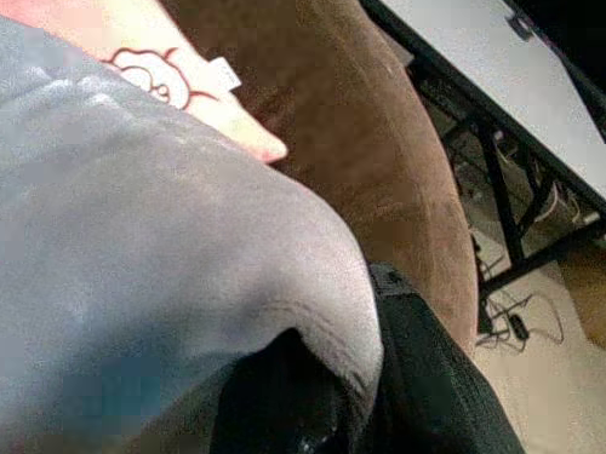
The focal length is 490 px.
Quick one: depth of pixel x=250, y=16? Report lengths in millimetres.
roughly 477 mm

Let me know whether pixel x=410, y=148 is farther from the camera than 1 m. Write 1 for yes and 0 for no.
0

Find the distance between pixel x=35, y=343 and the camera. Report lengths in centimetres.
roughly 7.8 cm

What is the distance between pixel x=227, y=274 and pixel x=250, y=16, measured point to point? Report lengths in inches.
roughly 18.2 in

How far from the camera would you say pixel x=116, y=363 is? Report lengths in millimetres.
roughly 73 mm

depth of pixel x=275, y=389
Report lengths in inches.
roughly 2.4 in

